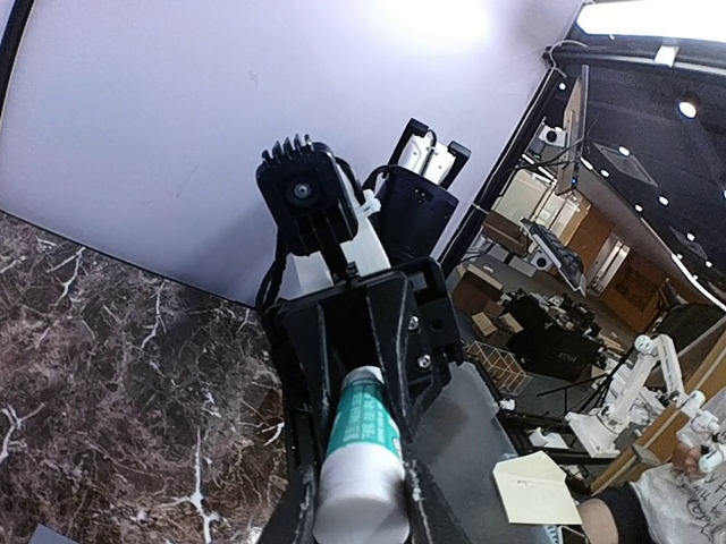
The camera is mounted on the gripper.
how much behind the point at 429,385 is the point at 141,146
around 17.4 inches
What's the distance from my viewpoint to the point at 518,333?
around 133.8 inches
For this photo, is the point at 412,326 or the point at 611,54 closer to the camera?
the point at 412,326
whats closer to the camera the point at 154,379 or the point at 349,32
the point at 154,379
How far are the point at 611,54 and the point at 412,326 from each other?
around 24.8 inches
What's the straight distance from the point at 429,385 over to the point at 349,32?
around 24.7 inches
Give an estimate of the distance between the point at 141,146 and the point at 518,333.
around 137.1 inches
